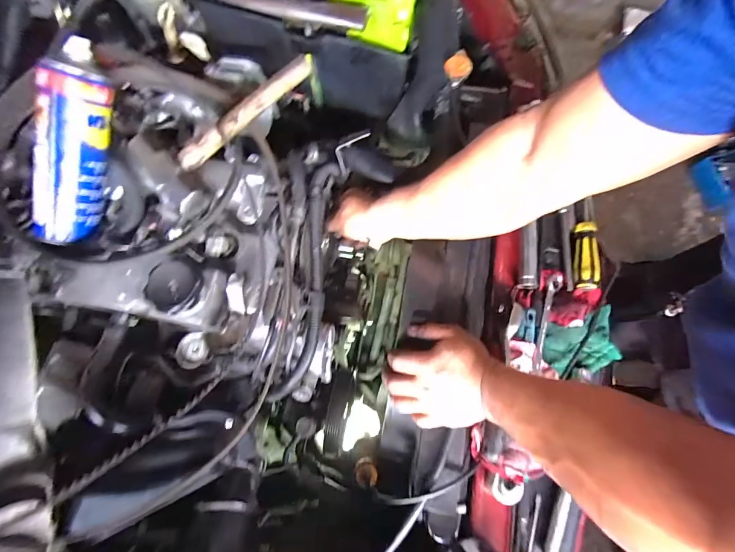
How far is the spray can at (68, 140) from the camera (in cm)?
39.8
